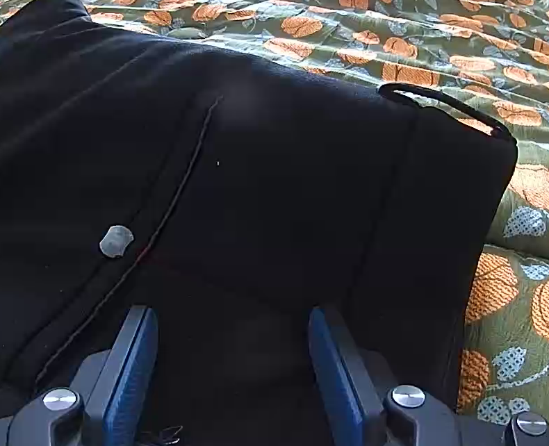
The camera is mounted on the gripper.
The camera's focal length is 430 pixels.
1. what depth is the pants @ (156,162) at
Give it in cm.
about 14.4cm
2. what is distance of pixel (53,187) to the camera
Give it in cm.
about 14.4cm
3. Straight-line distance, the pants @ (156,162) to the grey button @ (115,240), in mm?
about 32mm
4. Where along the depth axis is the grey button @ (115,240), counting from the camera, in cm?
about 13.1cm
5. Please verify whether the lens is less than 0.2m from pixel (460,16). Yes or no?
no
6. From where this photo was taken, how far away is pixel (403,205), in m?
about 0.120m
